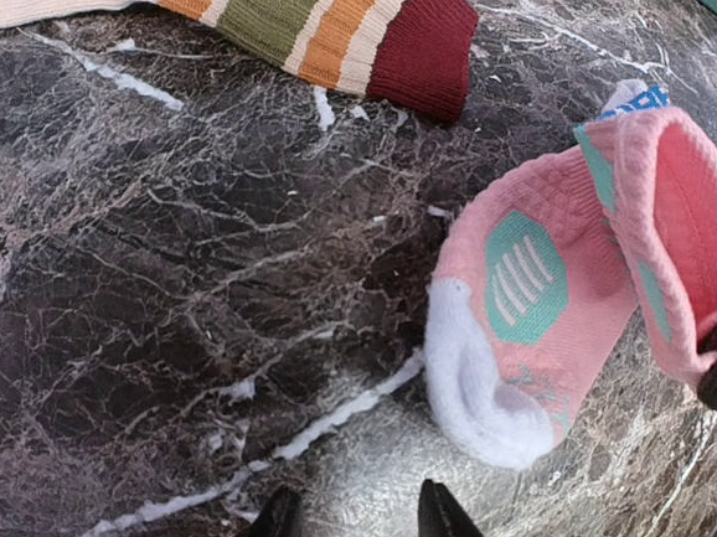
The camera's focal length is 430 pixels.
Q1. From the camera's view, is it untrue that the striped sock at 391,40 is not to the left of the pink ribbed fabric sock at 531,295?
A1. yes

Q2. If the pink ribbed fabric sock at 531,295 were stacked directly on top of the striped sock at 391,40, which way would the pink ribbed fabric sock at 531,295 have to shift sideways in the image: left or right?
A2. left

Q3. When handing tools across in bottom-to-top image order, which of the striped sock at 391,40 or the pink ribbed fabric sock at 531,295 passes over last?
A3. the striped sock

